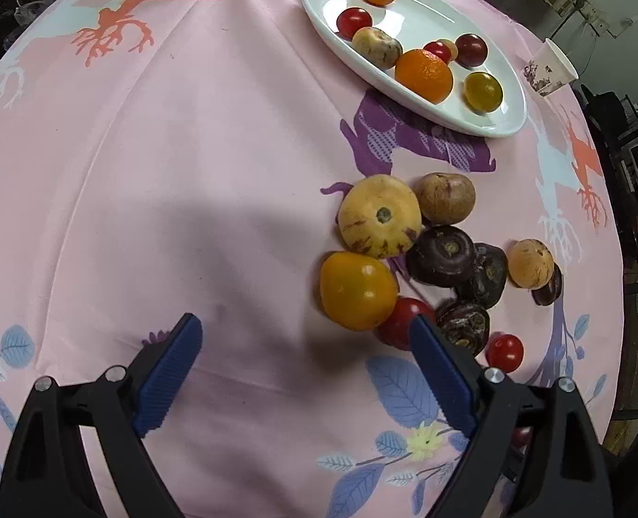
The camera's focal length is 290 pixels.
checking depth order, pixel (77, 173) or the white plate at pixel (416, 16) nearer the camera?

pixel (77, 173)

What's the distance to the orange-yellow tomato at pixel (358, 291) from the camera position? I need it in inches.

5.3 in

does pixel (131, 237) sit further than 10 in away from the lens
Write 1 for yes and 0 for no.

0

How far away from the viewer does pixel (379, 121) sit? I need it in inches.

7.5 in

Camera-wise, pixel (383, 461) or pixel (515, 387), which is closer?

pixel (515, 387)

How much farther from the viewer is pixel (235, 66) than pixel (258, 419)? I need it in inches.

1.2 in

